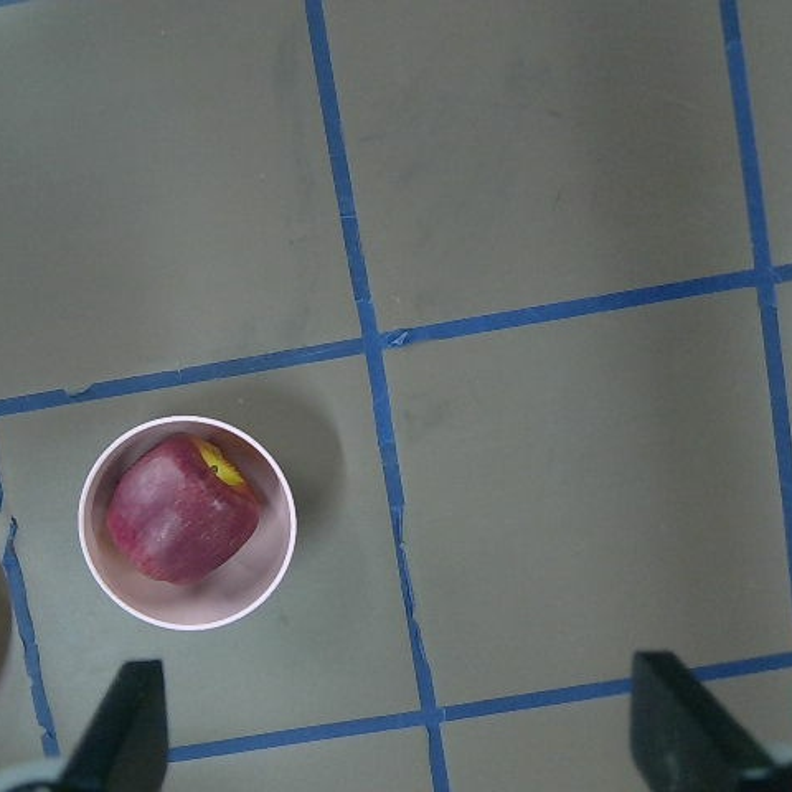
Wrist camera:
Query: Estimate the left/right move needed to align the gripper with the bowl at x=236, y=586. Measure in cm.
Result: The left/right gap between the gripper fingers and the bowl at x=236, y=586 measures 7.3 cm left.
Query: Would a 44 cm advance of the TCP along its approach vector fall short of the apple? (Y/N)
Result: N
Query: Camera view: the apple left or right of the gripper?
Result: Measured against the claw, the apple lies left.
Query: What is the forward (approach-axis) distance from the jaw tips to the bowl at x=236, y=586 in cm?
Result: Looking down the gripper's axis, the fingertips are behind the bowl at x=236, y=586 by 27.8 cm.
